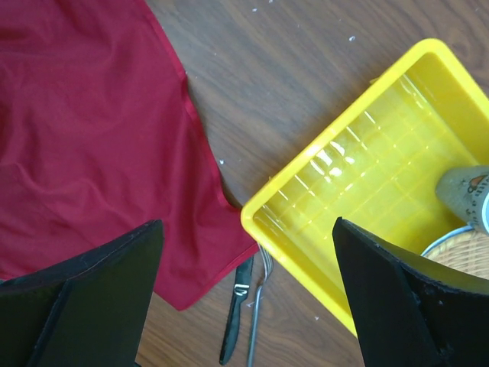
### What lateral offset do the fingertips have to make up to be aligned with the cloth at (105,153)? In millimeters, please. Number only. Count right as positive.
-167

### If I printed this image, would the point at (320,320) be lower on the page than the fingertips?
yes

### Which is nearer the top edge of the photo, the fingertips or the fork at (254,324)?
the fingertips

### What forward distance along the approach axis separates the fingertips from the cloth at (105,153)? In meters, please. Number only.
0.171

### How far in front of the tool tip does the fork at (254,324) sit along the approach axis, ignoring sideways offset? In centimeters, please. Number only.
3.1

